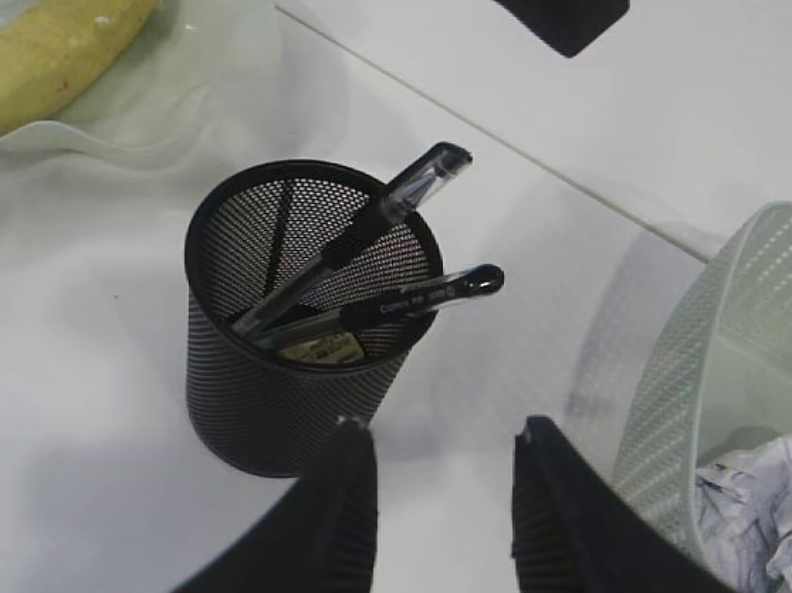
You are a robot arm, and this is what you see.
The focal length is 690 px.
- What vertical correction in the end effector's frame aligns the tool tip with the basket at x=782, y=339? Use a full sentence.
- For the arm to point straight at the basket at x=782, y=339, its up/down shift in the gripper frame is 11 centimeters down.
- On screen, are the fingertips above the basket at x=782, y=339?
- No.
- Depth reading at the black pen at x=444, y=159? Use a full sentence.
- The black pen at x=444, y=159 appears at a camera distance of 23 centimeters.
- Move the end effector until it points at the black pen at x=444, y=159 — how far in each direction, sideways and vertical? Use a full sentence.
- The in-plane displacement between the gripper axis and the black pen at x=444, y=159 amounts to 0 centimeters right and 2 centimeters up.
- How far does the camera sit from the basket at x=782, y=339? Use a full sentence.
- The z-distance from the camera to the basket at x=782, y=339 is 39 centimeters.
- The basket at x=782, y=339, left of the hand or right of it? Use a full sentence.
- Aligning the TCP with the basket at x=782, y=339 requires a shift to the right.
